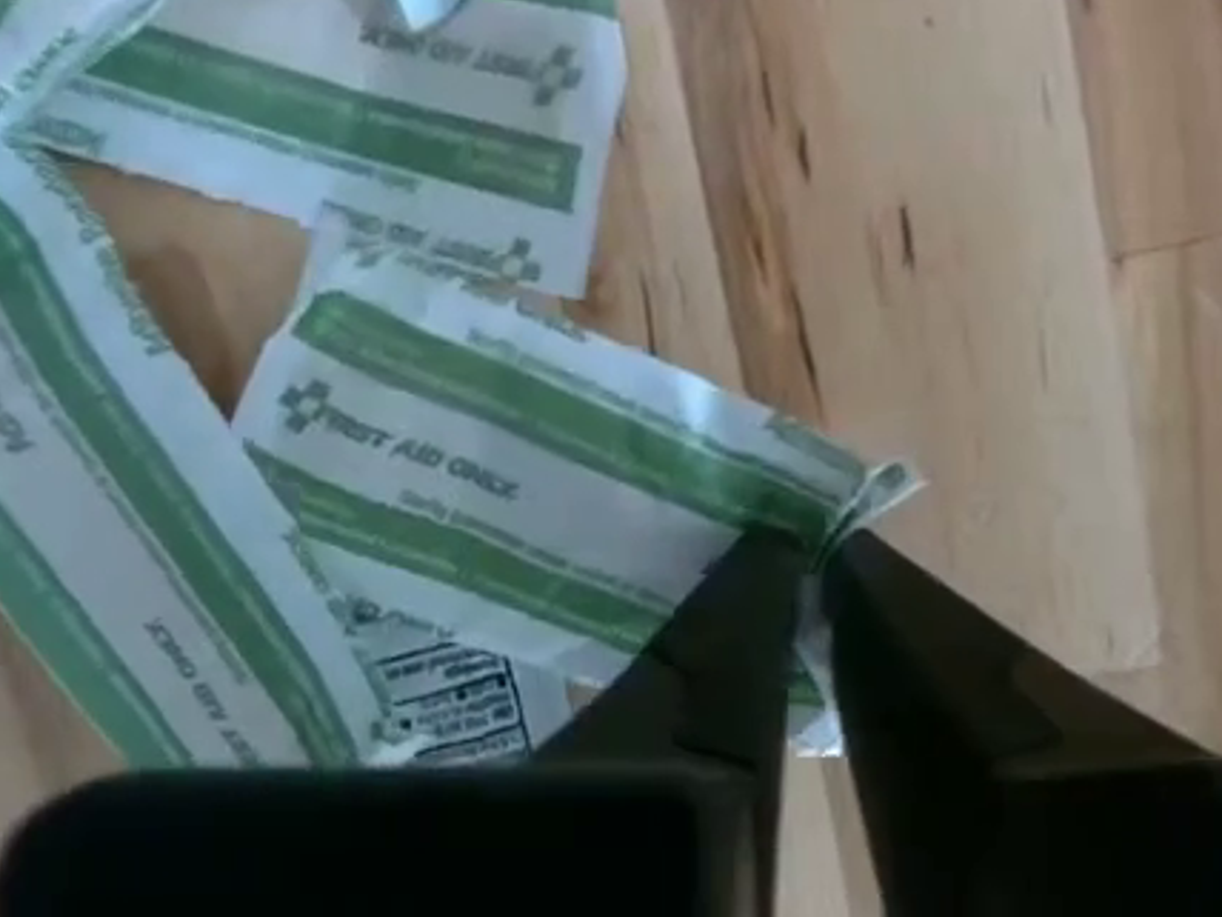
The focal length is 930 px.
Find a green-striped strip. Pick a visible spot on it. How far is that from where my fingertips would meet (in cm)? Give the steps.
Where the fingertips would meet: pixel (818, 561), depth ≈ 10.9 cm
Green-striped strip: pixel (404, 135), depth ≈ 8.1 cm
Ahead = object depth - fingertip depth = 8.1 - 10.9 = -2.8 cm
Right of the fingertips ≈ -3.9 cm
Down from the fingertips ≈ -4.2 cm
Total distance = √(ahead² + right² + down²) = √((-2.8)² + (-3.9)² + (-4.2)²) = 6.4 cm
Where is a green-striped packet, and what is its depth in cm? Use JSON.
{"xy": [67, 449], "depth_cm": 8.4}
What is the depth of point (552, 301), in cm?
8.4
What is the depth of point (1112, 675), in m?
0.094
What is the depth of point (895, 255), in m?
0.085
